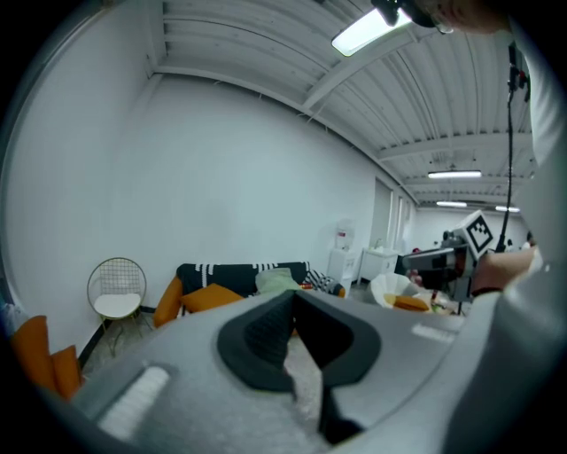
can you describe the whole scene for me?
it's a fisheye view of a big white room with a ribbed metal ceiling and long bright lights. a sofa with a dark patterned cover and some cushions sits against the far wall, with a round-backed wire chair to its left. dark gripper jaws are in the foreground over a grey surface, and on the right there's a person next to another device with a black and white marker on it.
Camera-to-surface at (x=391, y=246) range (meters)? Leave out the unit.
3.93
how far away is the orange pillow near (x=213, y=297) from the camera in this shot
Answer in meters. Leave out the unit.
0.99
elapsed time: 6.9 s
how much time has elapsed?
6.9 seconds
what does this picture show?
a wide fisheye shot from a gripper in a white room, with a sofa and a chair in the background and a person partly in view on the right.
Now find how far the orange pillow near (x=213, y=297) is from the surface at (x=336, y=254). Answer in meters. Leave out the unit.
1.89
